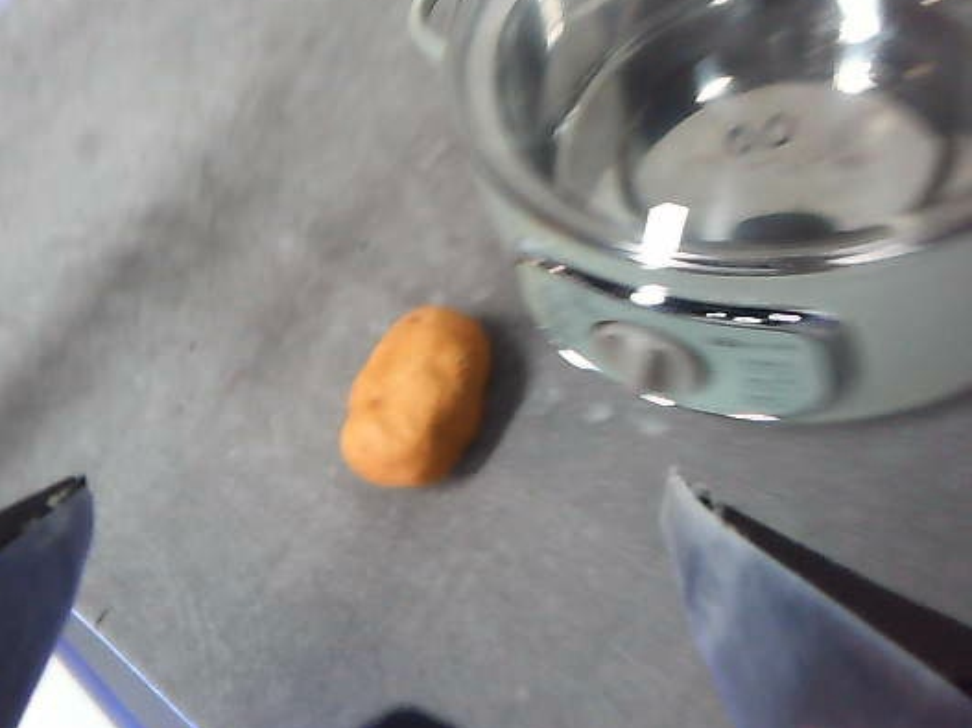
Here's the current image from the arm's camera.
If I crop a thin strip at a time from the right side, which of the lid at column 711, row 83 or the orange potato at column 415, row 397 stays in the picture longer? the orange potato
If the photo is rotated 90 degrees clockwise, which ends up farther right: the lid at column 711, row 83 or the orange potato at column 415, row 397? the lid
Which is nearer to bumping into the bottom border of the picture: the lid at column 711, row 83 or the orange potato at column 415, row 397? the orange potato
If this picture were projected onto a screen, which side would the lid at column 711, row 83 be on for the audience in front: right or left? right
